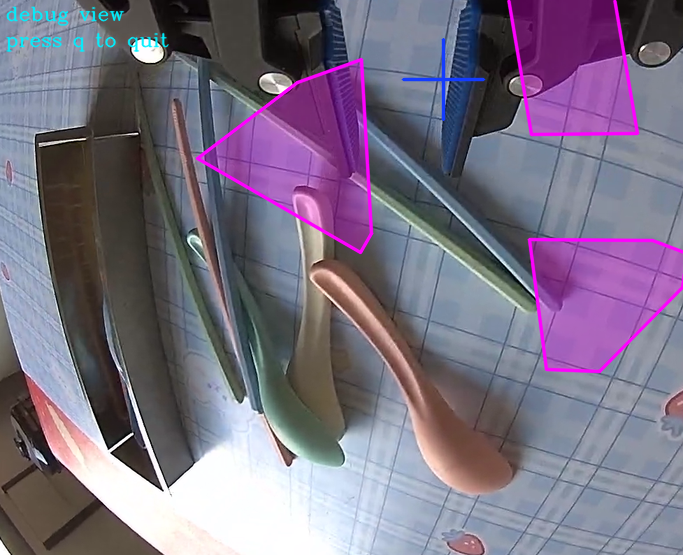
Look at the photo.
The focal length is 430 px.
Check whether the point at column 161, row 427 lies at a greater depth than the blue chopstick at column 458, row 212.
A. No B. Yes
B
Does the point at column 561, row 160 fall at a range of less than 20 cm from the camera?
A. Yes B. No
A
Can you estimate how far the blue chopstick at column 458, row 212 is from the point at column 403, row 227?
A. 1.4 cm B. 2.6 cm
B
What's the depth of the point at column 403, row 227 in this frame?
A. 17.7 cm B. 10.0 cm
A
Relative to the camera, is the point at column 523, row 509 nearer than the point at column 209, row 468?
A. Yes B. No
A
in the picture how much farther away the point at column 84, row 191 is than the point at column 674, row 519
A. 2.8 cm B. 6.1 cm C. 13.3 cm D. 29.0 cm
C
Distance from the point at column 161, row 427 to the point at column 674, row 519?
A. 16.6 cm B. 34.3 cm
B
